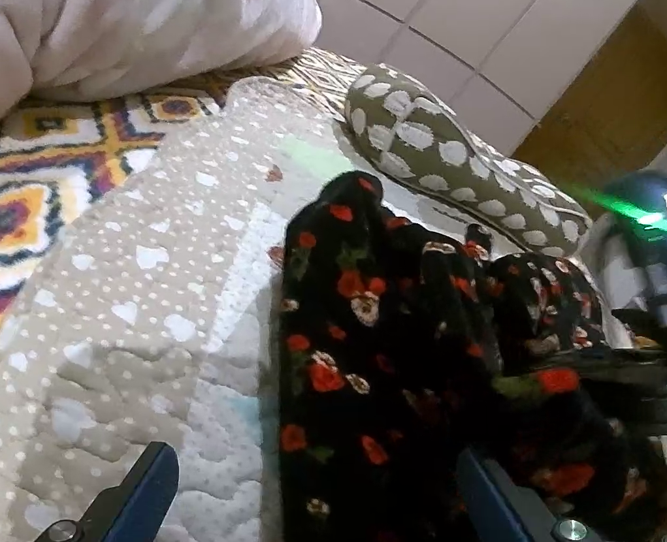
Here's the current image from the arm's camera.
**How far back from the lens is the point at [48, 169]? No need to be exact.**
209 millimetres

**Does the point at [330, 381] or the point at [115, 260] sit farther from the camera?**
the point at [115, 260]

**From where this photo was taken, how far away is the point at [291, 74]? No need to be exact.**
697 millimetres

